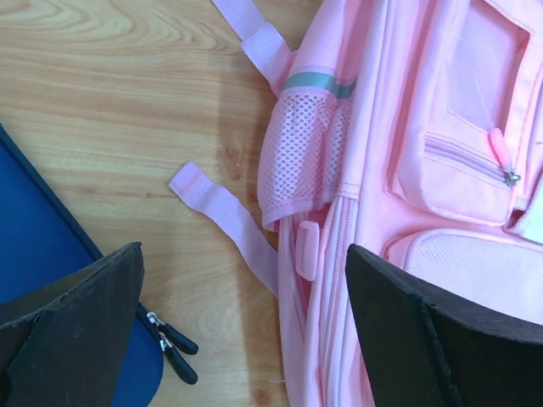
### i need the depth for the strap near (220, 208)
The strap near (220, 208) appears at a camera distance of 25.7 cm.

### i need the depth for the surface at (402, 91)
The surface at (402, 91) appears at a camera distance of 21.5 cm.

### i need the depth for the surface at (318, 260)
The surface at (318, 260) appears at a camera distance of 21.3 cm.

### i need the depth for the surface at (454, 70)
The surface at (454, 70) appears at a camera distance of 22.9 cm.

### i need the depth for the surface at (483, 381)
The surface at (483, 381) appears at a camera distance of 6.5 cm.

